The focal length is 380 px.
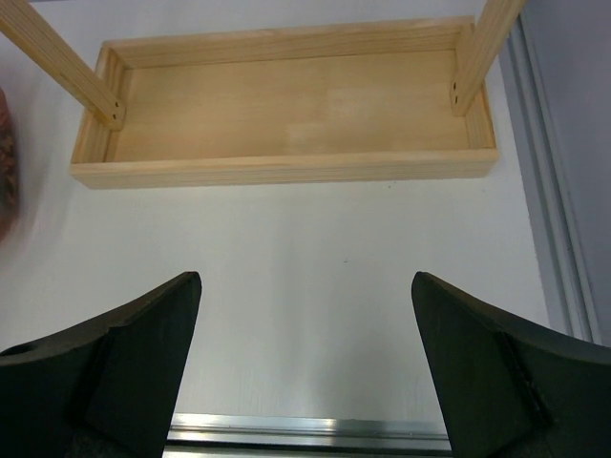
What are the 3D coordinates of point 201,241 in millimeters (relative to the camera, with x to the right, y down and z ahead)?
(-147, 12, 512)

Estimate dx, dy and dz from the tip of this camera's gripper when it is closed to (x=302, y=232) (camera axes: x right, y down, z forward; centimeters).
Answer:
(-0.8, -2.0, 35.5)

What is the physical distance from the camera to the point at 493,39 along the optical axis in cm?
40.1

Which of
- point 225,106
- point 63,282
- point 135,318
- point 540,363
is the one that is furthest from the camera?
point 225,106

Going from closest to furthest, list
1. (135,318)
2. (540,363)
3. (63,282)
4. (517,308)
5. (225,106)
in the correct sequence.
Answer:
(540,363) → (135,318) → (517,308) → (63,282) → (225,106)

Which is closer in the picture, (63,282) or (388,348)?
(388,348)

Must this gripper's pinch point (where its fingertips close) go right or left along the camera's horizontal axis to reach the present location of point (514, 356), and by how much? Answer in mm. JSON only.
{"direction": "right", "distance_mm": 44}

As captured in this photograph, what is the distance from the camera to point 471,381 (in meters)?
0.097

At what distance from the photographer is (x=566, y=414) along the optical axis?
0.062 metres

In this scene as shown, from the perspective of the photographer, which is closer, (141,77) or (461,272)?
(461,272)

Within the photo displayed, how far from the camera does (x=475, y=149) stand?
46.8 cm

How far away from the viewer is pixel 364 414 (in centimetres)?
42.4

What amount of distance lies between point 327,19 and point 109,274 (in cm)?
53.0

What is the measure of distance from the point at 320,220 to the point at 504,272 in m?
0.242

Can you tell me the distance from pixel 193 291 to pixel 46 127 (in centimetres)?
63.0

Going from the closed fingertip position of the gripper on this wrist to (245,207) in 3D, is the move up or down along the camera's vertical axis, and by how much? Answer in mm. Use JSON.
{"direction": "up", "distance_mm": 55}

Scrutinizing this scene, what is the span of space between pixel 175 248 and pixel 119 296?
95 mm

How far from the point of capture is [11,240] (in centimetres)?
53.7

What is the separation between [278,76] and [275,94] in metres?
0.035

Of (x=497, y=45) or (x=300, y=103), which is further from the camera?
(x=300, y=103)

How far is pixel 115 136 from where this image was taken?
57.3cm

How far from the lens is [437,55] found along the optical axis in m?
0.575

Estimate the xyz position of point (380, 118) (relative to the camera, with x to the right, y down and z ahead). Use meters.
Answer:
(0.104, -0.168, 0.547)

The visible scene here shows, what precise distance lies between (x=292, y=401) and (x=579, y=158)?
0.496m

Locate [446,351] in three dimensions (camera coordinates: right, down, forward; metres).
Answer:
(0.042, 0.037, 0.115)

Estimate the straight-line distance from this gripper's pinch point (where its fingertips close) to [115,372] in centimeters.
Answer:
7.8

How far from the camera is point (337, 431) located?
42.1cm
